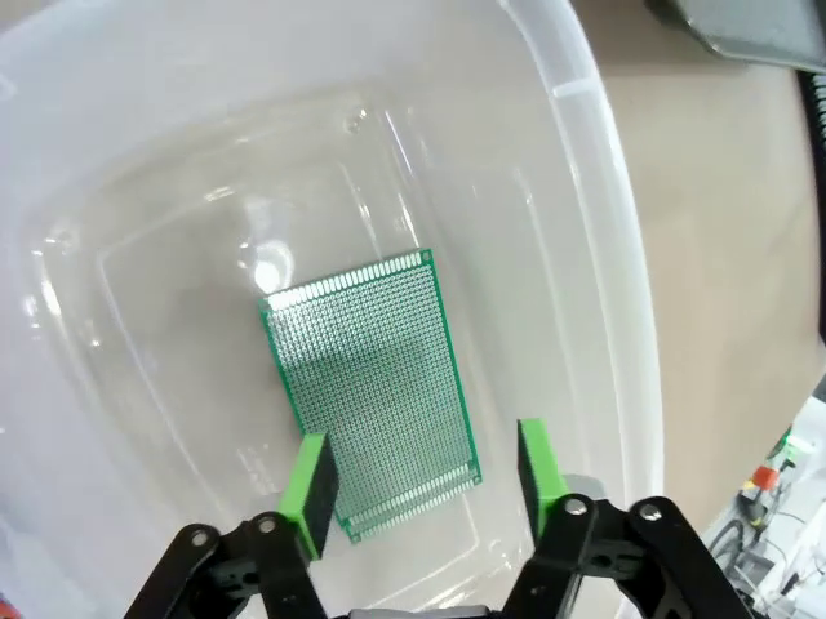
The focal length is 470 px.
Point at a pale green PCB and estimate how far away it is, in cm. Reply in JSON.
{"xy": [376, 388], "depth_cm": 21.8}
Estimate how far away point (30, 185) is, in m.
0.139
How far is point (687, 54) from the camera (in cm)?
27.0
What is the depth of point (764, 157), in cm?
33.3
